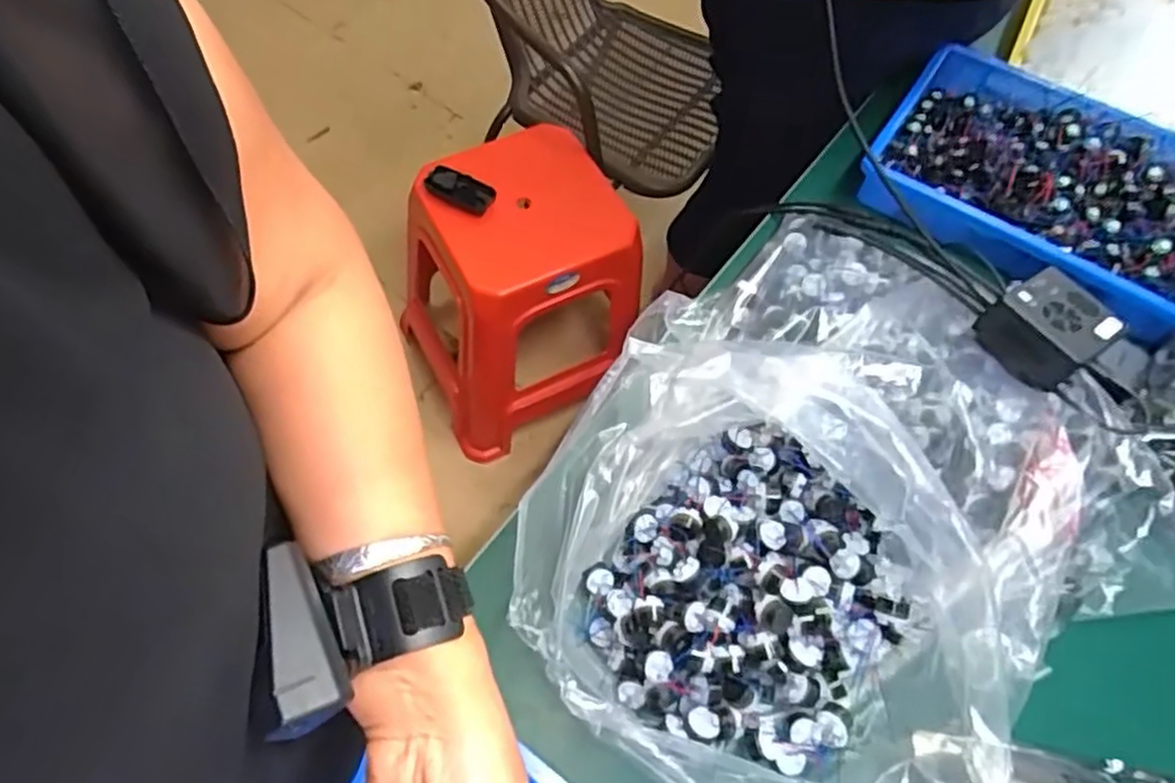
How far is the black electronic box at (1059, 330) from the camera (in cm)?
58.5
